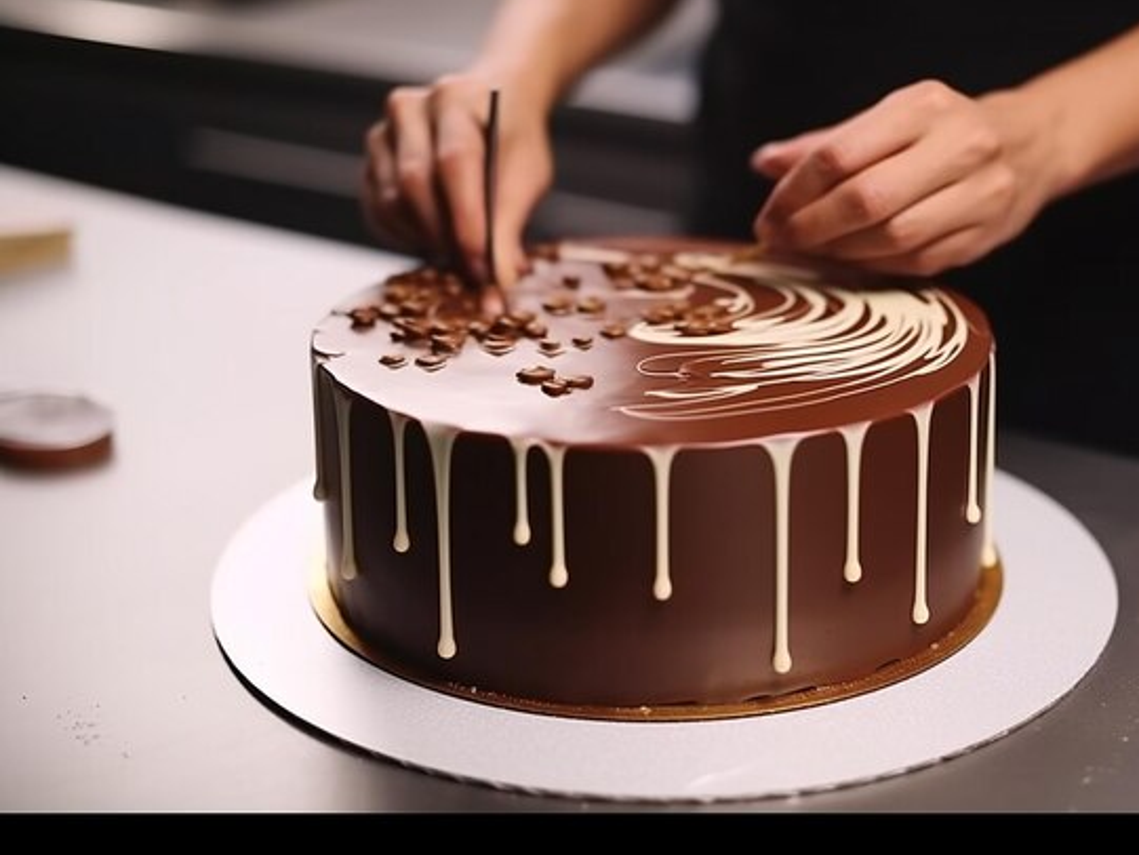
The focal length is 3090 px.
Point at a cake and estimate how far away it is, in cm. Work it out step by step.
Location: (653, 479)
Opposite edges: (318, 479), (988, 479)
Span in pixels = 988 - 318 = 670 px
Physical span ~ 22.5 cm
Depth = focal length * physical span / span in pixels = 3090 * 22.5 / 670 = 103.8 cm
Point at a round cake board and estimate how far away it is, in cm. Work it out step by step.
Location: (697, 750)
Opposite edges: (249, 681), (1089, 668)
Span in pixels = sqrt((1089 - 249)**2 + (681 - 668)**2) = 840 px
Physical span ~ 27.8 cm
Depth = focal length * physical span / span in pixels = 3090 * 27.8 / 840 = 102.3 cm
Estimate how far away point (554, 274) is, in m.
1.20
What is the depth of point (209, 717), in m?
1.02
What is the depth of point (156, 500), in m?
1.19
